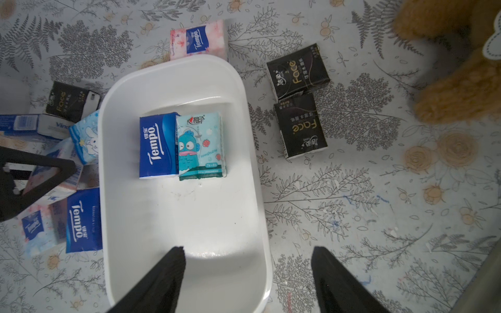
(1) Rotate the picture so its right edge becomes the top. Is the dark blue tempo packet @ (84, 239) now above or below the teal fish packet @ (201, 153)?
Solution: Below.
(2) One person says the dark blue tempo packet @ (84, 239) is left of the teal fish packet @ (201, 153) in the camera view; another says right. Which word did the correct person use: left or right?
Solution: Left.
